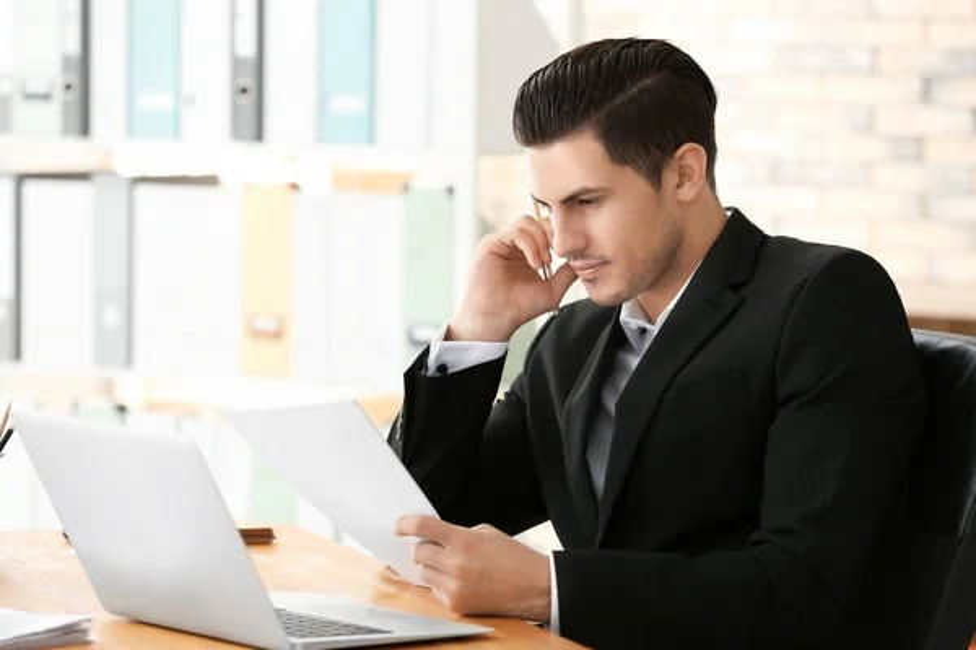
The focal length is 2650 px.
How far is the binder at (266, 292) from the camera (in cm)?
483.3
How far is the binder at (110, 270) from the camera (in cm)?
489.1
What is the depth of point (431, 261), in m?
4.797
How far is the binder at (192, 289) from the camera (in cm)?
487.5
